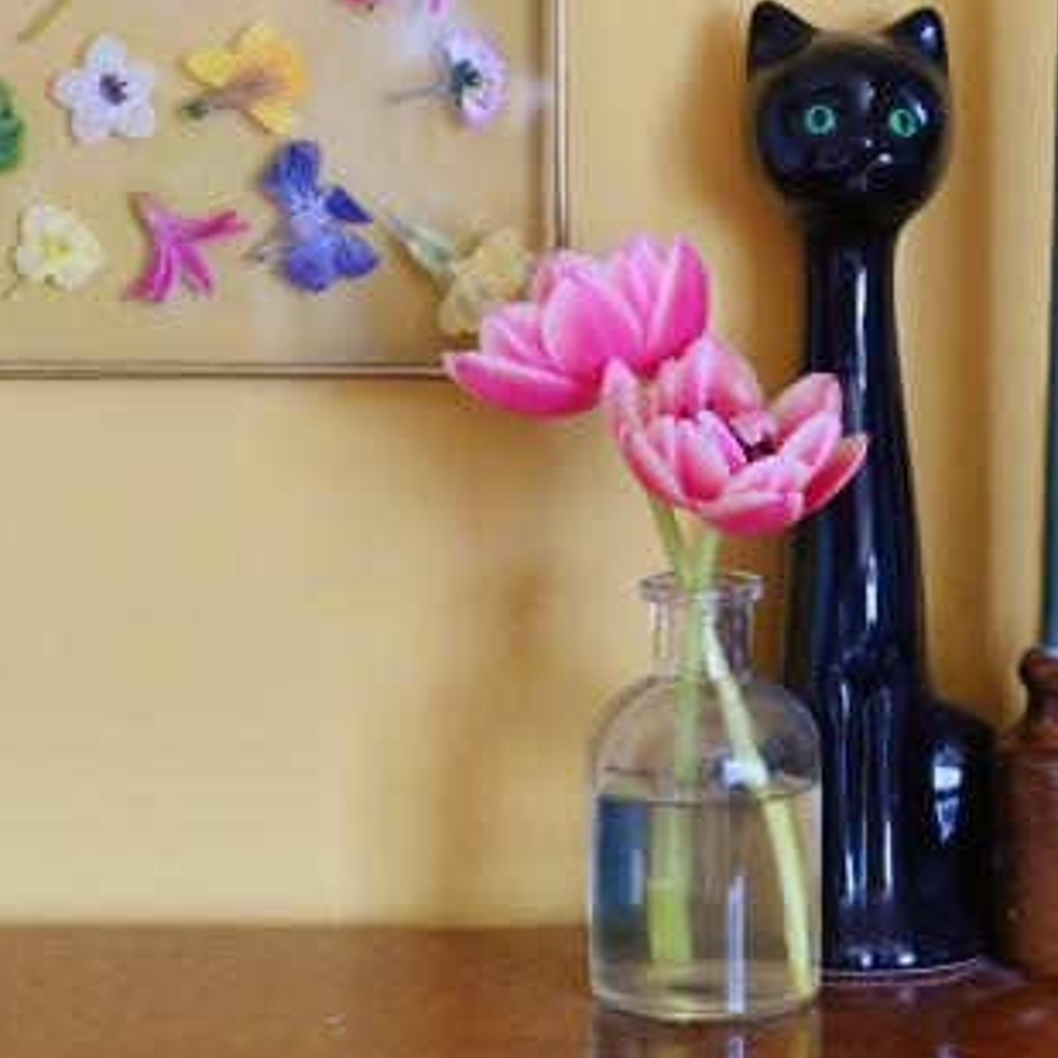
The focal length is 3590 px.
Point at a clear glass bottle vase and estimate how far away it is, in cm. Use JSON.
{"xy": [703, 823], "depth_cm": 86.6}
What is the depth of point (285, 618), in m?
0.954
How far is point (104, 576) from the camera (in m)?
0.956
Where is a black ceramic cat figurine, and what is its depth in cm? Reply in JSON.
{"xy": [864, 539], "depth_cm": 90.0}
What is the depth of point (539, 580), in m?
0.951
